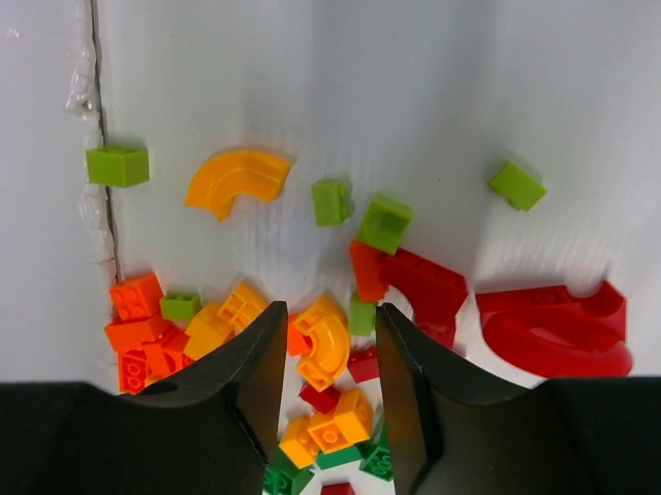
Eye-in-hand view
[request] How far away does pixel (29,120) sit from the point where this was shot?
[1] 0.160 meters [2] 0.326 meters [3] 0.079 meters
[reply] [1]
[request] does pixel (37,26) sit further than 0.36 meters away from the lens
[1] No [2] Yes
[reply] [1]
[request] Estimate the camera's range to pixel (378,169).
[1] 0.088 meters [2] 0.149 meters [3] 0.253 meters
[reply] [2]
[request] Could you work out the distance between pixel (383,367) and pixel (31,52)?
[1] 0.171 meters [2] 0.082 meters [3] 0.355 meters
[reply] [1]
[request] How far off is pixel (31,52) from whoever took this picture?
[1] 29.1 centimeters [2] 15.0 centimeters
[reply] [2]
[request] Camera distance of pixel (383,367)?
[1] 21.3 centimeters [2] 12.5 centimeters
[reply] [2]
